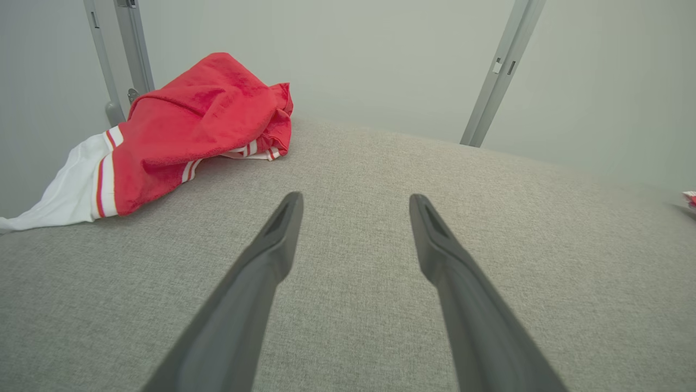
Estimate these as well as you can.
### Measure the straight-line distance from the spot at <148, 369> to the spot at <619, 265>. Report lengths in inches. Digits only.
16.7

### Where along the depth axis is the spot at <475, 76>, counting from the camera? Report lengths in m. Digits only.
0.717

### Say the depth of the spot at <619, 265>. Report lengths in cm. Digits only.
26.6

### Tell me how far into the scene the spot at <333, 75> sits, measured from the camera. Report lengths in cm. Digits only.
75.6

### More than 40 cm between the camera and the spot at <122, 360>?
Nope

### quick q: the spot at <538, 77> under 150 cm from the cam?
Yep

